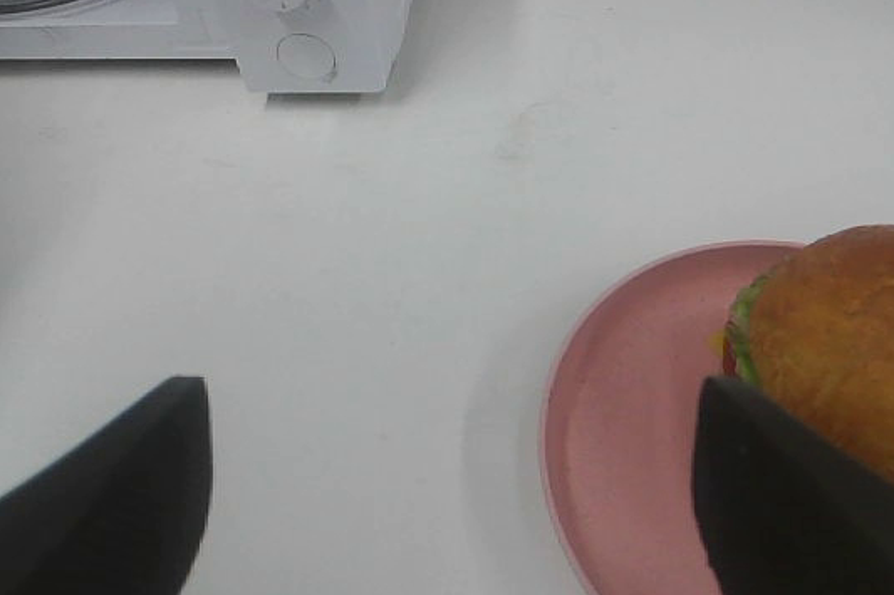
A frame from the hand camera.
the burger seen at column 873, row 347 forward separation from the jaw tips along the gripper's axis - 12cm
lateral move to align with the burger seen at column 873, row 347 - Right 13cm
